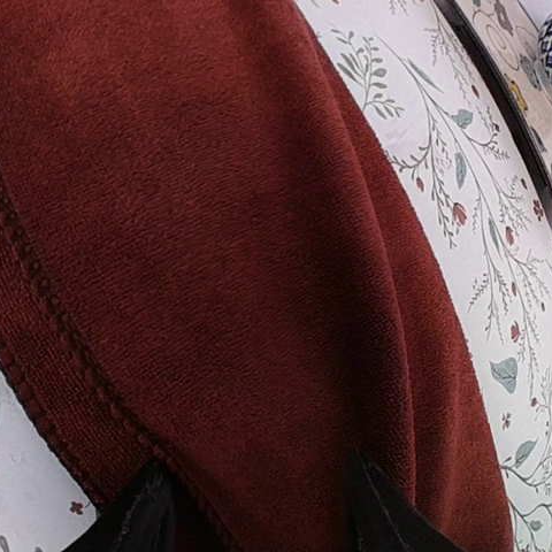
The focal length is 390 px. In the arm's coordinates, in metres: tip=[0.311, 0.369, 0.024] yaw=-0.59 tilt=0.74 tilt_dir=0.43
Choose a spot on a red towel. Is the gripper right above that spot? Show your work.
Red towel: pixel (196, 269)
Going straight down, the gripper lands at: (242, 464)
Offset right in the image ~ -0.014 m
Offset up in the image ~ 0.055 m
Image right, in the arm's axes = (cos(yaw), sin(yaw)) = (cos(-0.59), sin(-0.59)) = (0.831, -0.556)
Image up, in the arm's axes = (-sin(yaw), cos(yaw)) = (0.556, 0.831)
Move = offset right * image right + offset up * image up = -0.014 * (0.831, -0.556) + 0.055 * (0.556, 0.831) = (0.019, 0.053) m
Target = tip + move = (0.311, 0.369) + (0.019, 0.053) = (0.330, 0.422) m
Distance to move = sqrt(0.019**2 + 0.053**2) = 0.056 m
Lined up (within 0.02 m)? 0.056 >= 0.02, so no
